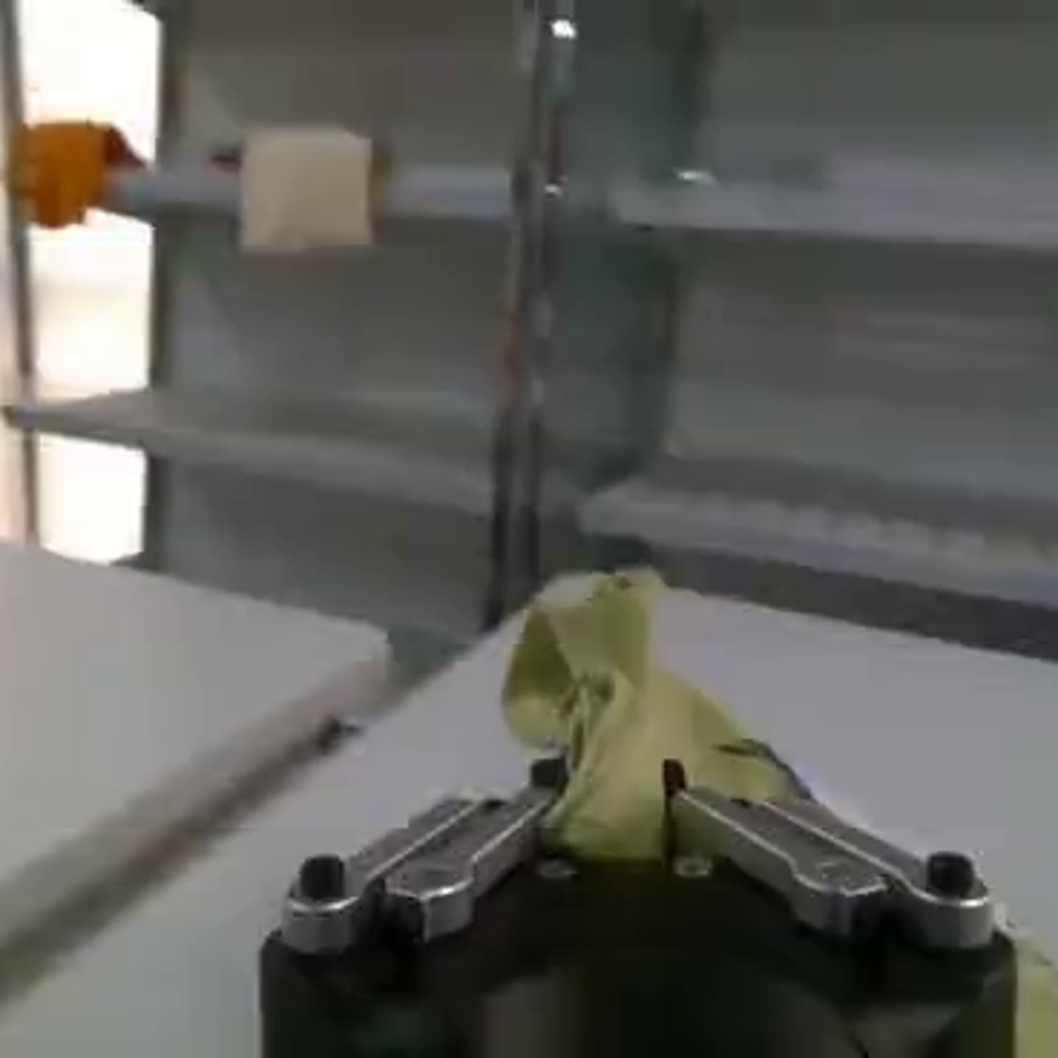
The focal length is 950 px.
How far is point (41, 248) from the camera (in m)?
2.080
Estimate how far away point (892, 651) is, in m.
0.566
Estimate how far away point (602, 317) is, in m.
1.186
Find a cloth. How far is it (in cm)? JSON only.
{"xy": [306, 173], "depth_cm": 117.6}
